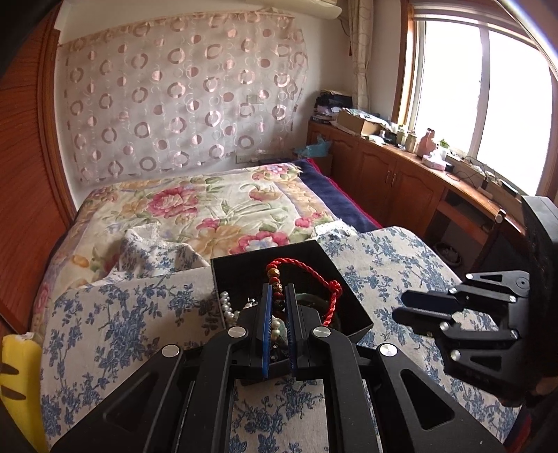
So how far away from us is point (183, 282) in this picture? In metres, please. approx. 0.264 m
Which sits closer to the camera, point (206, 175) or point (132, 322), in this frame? point (132, 322)
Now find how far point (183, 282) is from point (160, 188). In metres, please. approx. 1.015 m
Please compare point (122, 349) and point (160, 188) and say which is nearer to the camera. point (122, 349)
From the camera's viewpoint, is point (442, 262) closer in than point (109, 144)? yes
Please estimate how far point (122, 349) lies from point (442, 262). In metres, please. approx. 0.528 m
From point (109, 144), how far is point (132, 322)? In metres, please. approx. 1.948 m
